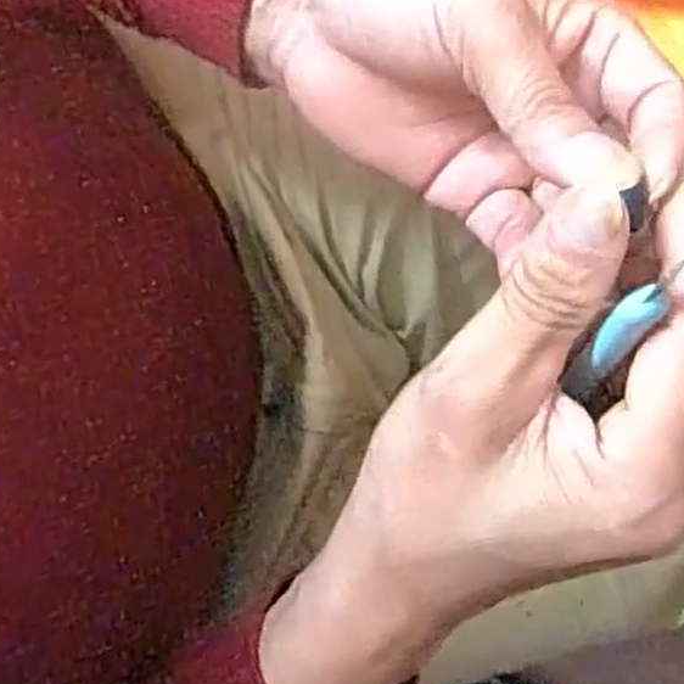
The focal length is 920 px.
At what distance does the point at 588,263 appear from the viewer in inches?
8.26

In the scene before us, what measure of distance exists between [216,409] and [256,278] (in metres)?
0.057

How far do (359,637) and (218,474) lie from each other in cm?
15.5

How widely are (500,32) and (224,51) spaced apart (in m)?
0.119

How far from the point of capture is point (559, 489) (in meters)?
0.214

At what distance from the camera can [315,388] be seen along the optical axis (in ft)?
1.279

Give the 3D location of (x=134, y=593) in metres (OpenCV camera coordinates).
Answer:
(-0.074, 0.091, 0.372)

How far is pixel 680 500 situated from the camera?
0.677 feet

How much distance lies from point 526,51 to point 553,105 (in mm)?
17

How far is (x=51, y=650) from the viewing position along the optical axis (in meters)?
0.362

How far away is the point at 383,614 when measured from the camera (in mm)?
244

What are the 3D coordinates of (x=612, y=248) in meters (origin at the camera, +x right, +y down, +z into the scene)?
(0.063, -0.022, 0.207)

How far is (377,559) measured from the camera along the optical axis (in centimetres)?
23.9

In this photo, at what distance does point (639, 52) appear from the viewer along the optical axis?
0.246m

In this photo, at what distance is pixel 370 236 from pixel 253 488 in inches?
4.83

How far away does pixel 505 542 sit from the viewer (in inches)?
8.68

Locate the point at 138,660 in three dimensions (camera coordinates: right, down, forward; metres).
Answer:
(-0.069, 0.111, 0.359)
